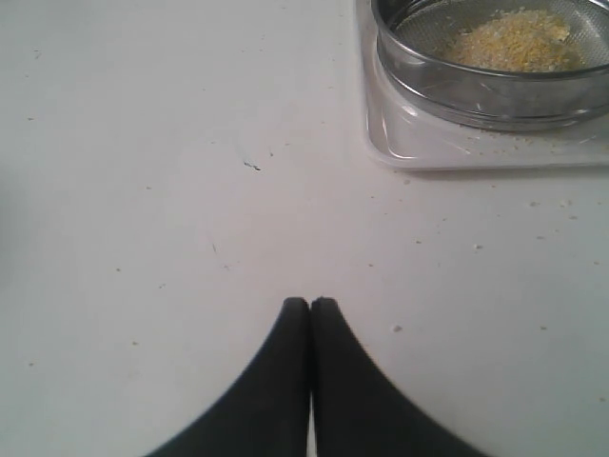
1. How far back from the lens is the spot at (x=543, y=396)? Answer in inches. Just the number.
8.1
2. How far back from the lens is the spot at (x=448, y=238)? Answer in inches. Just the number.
10.5
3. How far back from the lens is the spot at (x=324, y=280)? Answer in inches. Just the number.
9.9
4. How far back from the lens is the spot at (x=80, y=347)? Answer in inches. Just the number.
9.2
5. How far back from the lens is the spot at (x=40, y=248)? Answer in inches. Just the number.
10.9
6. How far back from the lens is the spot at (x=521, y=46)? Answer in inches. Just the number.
13.3
